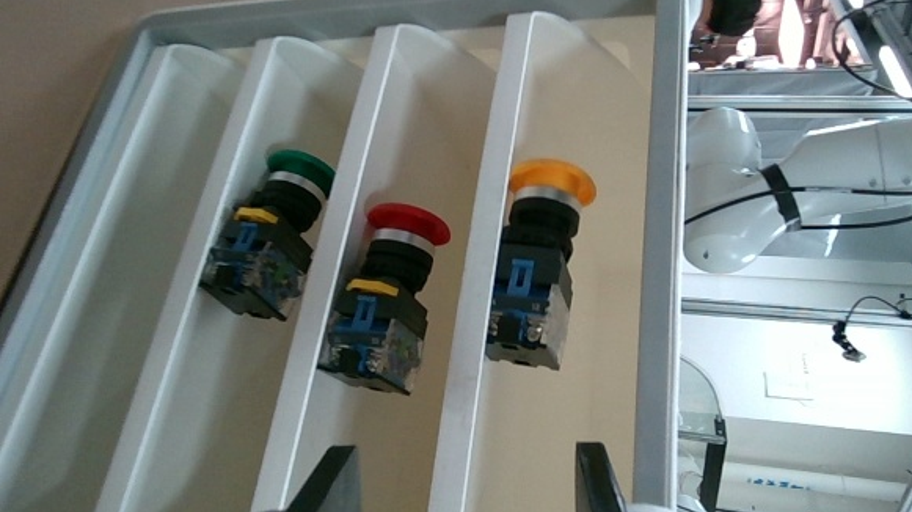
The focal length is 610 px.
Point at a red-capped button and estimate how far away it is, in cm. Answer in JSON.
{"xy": [385, 300], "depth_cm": 24.5}
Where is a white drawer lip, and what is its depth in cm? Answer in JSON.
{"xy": [454, 489], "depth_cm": 18.9}
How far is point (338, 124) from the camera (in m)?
0.35
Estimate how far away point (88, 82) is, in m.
0.30
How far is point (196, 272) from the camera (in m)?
0.26
